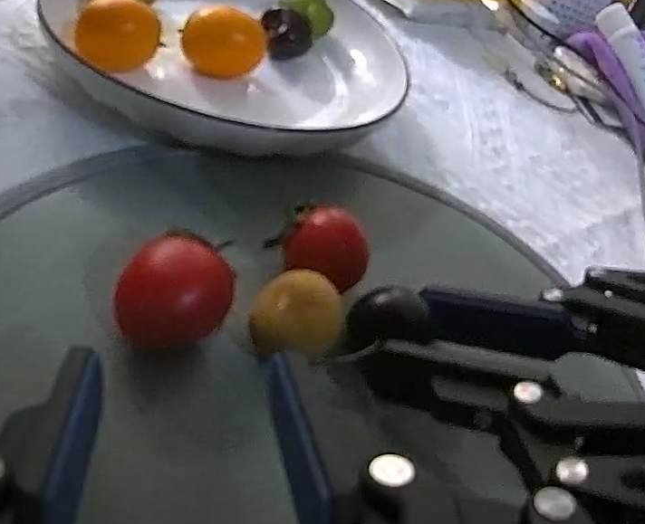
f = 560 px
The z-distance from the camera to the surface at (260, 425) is 147 mm.
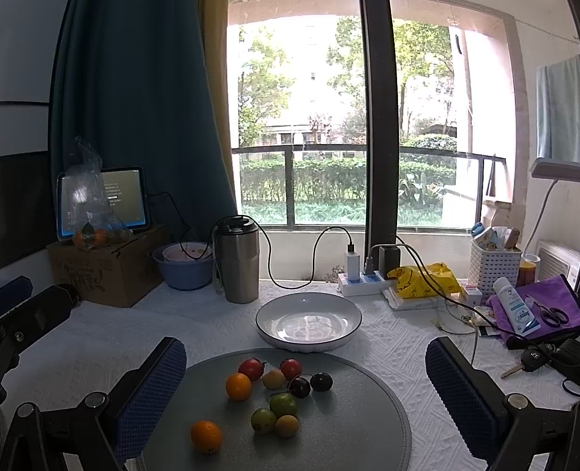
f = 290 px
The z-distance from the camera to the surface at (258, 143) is 2029 mm.
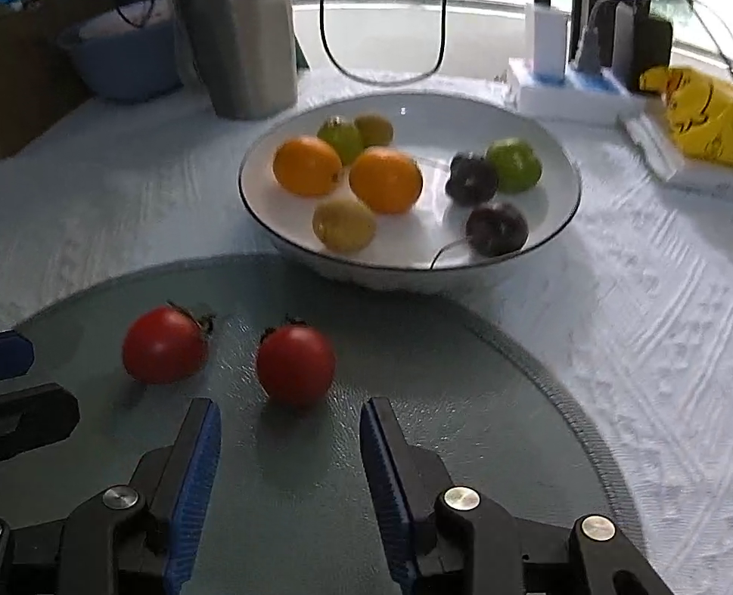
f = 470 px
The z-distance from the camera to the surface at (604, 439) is 145 mm.
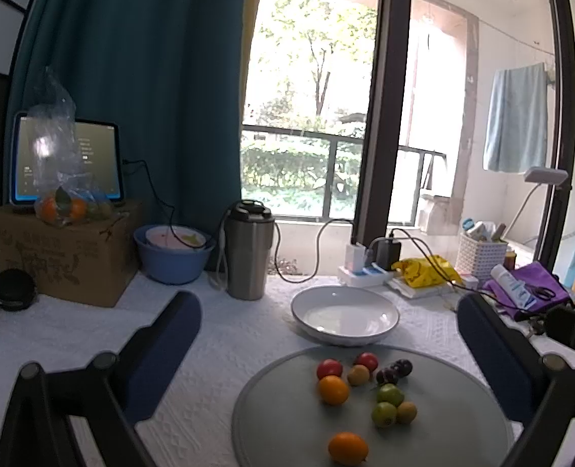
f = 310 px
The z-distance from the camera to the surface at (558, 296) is 464 mm.
